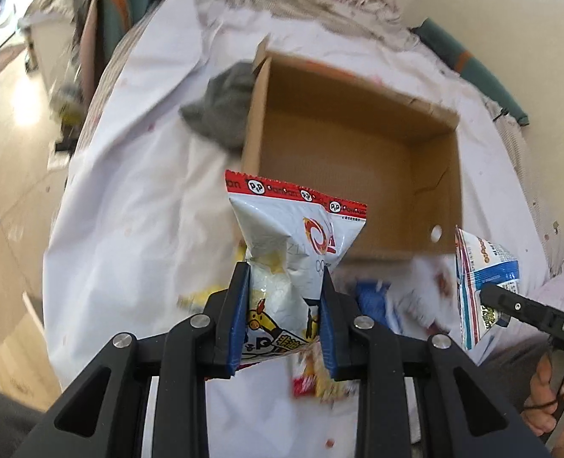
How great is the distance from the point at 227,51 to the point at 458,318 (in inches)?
25.63

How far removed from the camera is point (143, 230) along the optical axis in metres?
0.260

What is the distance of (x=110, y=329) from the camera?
204 mm

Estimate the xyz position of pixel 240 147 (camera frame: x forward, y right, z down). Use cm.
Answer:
(32.3, -5.3, -10.4)

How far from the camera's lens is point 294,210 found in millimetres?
99

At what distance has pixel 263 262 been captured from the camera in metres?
0.098

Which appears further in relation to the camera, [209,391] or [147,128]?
[147,128]

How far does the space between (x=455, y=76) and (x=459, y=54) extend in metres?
0.318

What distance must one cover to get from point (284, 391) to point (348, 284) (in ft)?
0.490

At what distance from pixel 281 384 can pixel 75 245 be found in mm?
272

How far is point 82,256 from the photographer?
229 millimetres

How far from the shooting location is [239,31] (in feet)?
1.471

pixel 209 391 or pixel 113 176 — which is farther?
pixel 113 176

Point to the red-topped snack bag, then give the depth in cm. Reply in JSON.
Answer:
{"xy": [292, 257], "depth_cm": 9.4}

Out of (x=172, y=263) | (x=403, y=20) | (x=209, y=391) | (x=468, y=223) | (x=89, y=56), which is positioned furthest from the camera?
(x=403, y=20)

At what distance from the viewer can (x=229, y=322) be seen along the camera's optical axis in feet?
0.257

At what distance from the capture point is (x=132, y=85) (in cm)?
30.8

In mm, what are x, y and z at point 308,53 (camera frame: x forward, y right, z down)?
(558, 70, -446)

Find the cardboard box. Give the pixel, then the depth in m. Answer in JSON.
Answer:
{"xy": [355, 147], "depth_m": 0.356}
